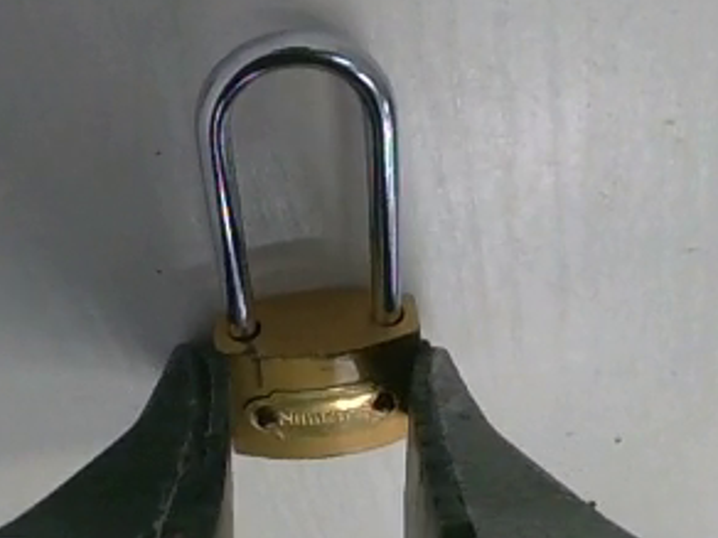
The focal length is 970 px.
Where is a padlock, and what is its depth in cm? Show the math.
Location: (320, 357)
Edge pixels: (217, 254), (395, 234)
Size in pixels = √((395 − 217)² + (254 − 234)²) = 179 px
True size ≈ 2.4 cm
Depth = focal length × true size / size in pixels = 970 × 2.4 / 179 = 13.0 cm
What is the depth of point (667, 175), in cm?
13.8
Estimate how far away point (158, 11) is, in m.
0.11
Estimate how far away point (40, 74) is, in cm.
11.1
